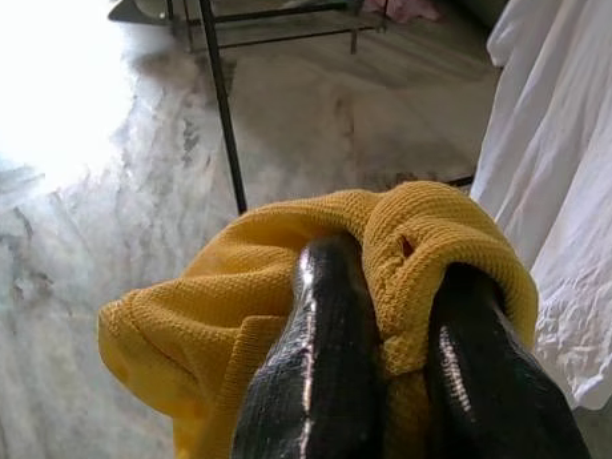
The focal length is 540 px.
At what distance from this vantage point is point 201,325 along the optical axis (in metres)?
0.112

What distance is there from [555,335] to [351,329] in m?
0.600

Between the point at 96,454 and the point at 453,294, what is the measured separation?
0.848m

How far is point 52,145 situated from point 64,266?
337 millimetres

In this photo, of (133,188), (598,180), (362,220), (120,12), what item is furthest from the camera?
(120,12)

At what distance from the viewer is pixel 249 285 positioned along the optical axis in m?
0.111

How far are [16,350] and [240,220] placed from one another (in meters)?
0.899

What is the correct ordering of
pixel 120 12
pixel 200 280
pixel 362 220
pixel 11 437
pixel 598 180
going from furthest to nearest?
1. pixel 120 12
2. pixel 11 437
3. pixel 598 180
4. pixel 200 280
5. pixel 362 220

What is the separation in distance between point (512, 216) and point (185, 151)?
741 millimetres

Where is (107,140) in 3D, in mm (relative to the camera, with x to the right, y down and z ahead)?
(-432, -194, 1221)

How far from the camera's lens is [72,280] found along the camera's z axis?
0.978 metres

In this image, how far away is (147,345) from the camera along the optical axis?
0.117 meters

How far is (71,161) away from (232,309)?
1171 millimetres

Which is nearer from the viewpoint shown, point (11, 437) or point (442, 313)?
point (442, 313)

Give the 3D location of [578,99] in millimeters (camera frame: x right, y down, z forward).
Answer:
(310, -149, 601)

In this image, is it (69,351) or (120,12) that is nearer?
(69,351)

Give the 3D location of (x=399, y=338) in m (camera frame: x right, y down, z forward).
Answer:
(0.011, 0.013, 0.065)

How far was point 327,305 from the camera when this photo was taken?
6.5 centimetres

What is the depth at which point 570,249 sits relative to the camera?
0.582m

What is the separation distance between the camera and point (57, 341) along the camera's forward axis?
0.902 meters

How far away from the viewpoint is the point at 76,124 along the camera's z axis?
4.098 ft

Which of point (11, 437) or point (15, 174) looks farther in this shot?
point (15, 174)

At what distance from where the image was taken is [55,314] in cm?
93.3
